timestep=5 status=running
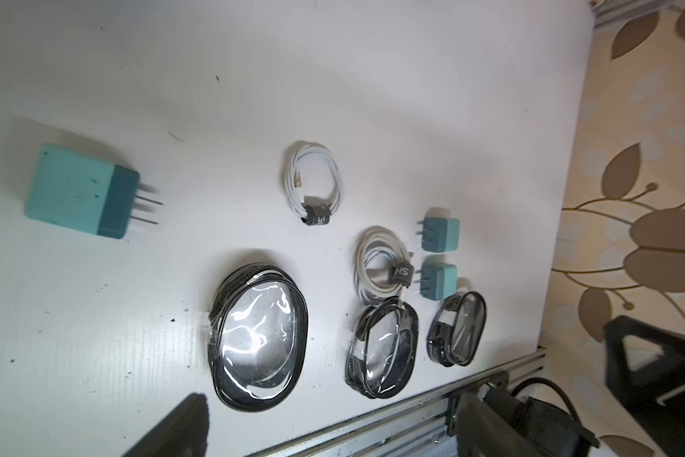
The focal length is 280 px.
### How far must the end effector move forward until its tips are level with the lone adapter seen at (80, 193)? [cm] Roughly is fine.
Projected onto the approach axis, the distance from the fingertips to the lone adapter seen at (80, 193) comes to 9 centimeters.

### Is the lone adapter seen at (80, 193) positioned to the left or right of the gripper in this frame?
With the gripper as reference, the lone adapter seen at (80, 193) sits to the left.

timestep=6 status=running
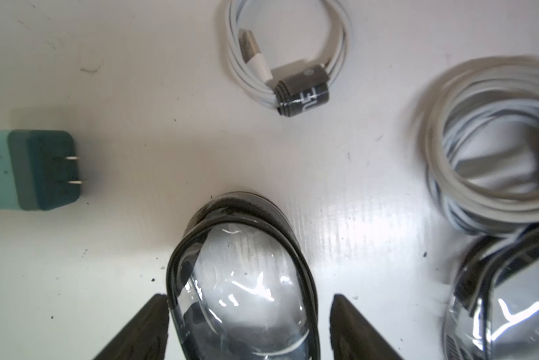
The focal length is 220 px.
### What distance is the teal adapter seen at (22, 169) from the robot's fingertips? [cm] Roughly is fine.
The distance from the fingertips to the teal adapter seen at (22, 169) is 13 centimeters.

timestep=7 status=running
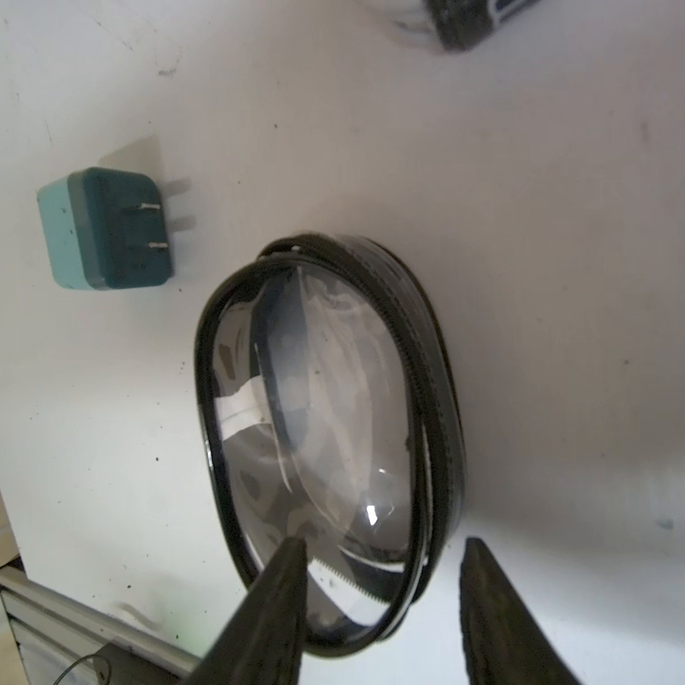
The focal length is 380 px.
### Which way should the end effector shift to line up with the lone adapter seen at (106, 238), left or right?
Measured against the claw, the lone adapter seen at (106, 238) lies left.

